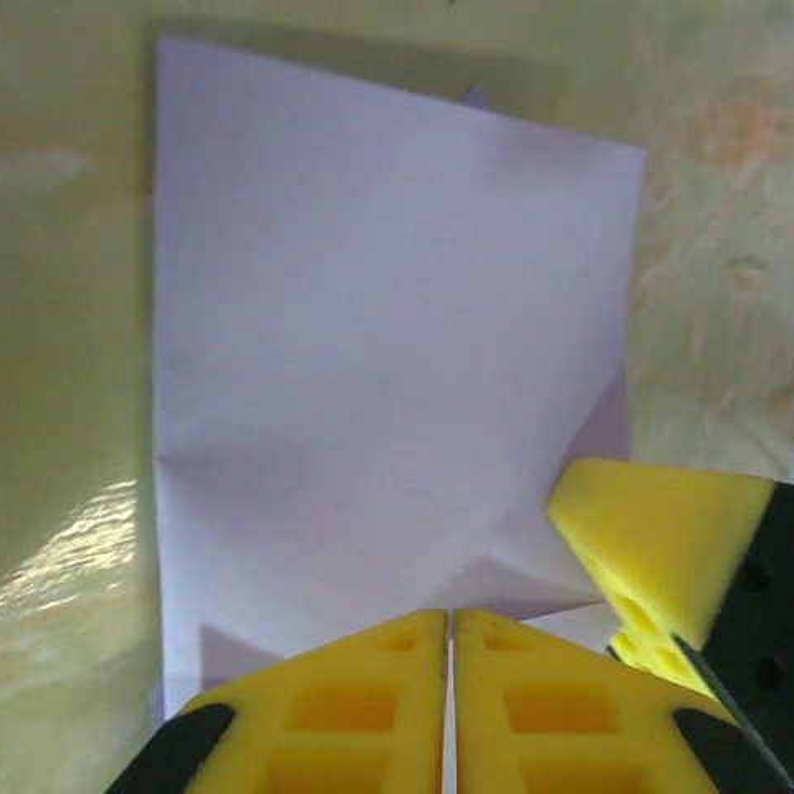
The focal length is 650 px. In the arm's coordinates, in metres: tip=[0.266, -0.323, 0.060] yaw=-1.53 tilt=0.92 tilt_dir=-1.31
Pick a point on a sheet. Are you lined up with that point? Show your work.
Sheet: pixel (396, 331)
Where the gripper would land if lowered vertically: (275, 511)
Gap right in the picture ≈ 0.029 m
Gap up in the picture ≈ 0.029 m
Picture right, in the arm's axes = (cos(yaw), sin(yaw)) = (cos(-1.53), sin(-1.53)) = (0.041, -0.999)
Picture up, in the arm's axes = (-sin(yaw), cos(yaw)) = (0.999, 0.041)
Move = gap right × picture right + gap up × picture up = 0.029 × (0.041, -0.999) + 0.029 × (0.999, 0.041) = (0.030, -0.028) m
Target = tip + move = (0.266, -0.323) + (0.030, -0.028) = (0.296, -0.351) m
Length of the move = √(0.030² + (-0.028)²) = 0.041 m
Lined up (within 0.02 m)? 0.041 ≥ 0.02, so no
